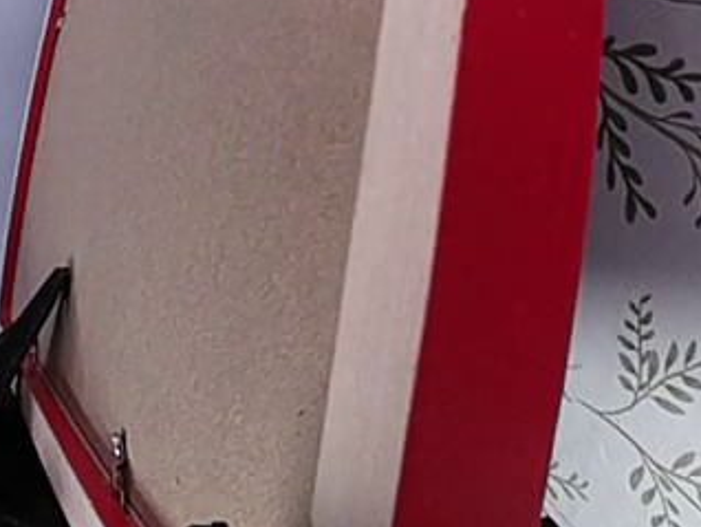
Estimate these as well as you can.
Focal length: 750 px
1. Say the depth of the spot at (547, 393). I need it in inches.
3.2 inches.
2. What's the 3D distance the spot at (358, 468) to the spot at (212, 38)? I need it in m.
0.125 metres.
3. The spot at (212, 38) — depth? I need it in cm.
17.6 centimetres.
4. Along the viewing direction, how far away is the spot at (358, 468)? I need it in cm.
8.4 centimetres.
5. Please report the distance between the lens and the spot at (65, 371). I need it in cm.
28.4 centimetres.
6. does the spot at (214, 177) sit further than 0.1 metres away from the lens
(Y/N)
Y.
